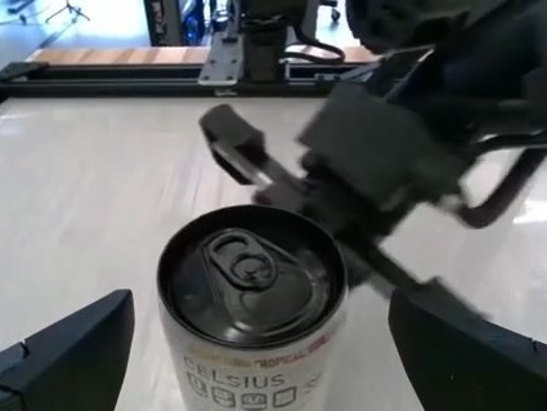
* **forward distance from the fingertips along the approach axis to the can at <258, 307>:** 5 millimeters
